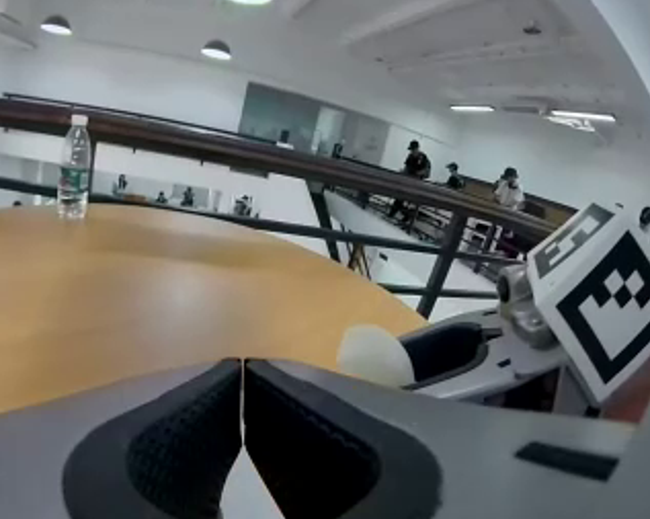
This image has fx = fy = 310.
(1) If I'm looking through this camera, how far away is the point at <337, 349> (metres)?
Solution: 0.5 metres.
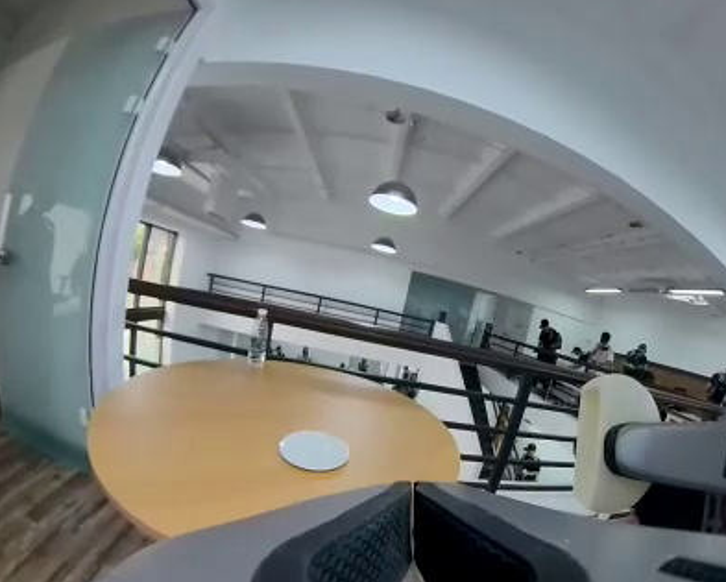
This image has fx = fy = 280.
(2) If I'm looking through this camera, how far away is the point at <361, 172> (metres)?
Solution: 5.6 metres.
